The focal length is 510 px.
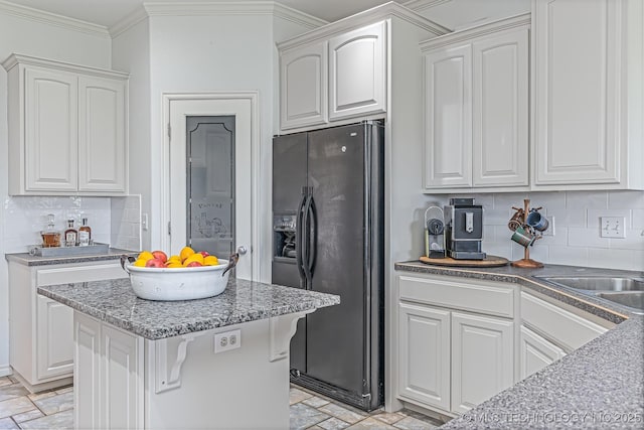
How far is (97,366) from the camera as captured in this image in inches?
82.0

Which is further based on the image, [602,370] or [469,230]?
[469,230]

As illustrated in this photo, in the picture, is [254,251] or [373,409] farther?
[254,251]

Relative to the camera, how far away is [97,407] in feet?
6.83

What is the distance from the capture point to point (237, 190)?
3.76m

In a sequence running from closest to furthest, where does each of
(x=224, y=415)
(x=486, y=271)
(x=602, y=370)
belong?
(x=602, y=370), (x=224, y=415), (x=486, y=271)

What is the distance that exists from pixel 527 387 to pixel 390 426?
7.22 ft

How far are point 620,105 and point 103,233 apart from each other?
3795mm

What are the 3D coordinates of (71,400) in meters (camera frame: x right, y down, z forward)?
(-1.62, 1.20, 3.31)

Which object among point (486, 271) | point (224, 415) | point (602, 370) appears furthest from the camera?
point (486, 271)

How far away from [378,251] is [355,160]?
1.85 ft

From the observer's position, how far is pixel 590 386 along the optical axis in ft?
2.90

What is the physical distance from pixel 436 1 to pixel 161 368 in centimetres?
304

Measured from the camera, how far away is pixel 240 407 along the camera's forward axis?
208cm

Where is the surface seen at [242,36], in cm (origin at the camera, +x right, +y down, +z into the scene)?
(-59, -131, 376)

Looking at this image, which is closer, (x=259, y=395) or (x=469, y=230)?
(x=259, y=395)

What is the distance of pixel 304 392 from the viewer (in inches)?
135

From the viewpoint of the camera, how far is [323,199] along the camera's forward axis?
129 inches

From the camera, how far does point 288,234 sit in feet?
11.8

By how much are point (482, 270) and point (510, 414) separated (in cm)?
211

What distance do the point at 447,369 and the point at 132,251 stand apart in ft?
8.24

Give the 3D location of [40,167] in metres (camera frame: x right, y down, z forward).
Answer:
(-2.02, -0.34, 3.68)

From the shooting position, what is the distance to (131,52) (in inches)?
158
